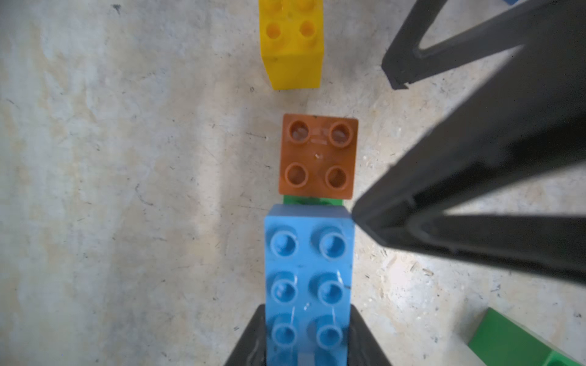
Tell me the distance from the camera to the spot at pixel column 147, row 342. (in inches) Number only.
5.8
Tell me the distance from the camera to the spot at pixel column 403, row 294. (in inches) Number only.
5.6
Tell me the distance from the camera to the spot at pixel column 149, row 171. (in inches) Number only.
5.4
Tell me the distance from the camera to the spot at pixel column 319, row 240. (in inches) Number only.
2.5
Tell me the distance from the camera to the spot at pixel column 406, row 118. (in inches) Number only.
5.3
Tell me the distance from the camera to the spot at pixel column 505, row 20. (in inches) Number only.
3.0
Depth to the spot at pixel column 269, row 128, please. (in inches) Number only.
5.3
